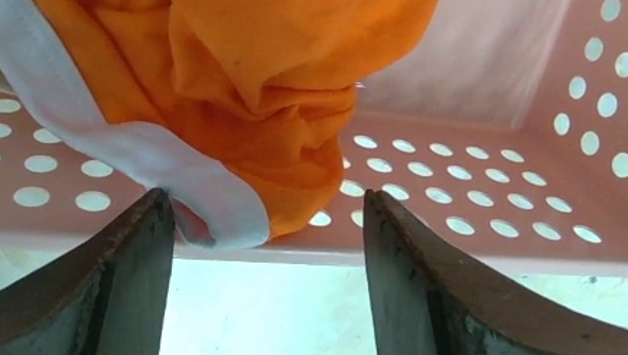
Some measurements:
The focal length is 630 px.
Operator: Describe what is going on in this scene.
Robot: An orange cloth with a white band hangs down in front of a pink plastic basket with holes in it. Two dark gripper fingers reach in from the bottom corners, on either side of the cloth's lower end. A pale surface is visible below the basket.
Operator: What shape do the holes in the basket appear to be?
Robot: The holes look oval or round.
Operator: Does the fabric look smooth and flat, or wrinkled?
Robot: The fabric looks wrinkled, with soft folds and creases.
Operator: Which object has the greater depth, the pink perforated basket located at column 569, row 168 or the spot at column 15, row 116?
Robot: the pink perforated basket located at column 569, row 168
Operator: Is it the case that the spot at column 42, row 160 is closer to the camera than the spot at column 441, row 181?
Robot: yes
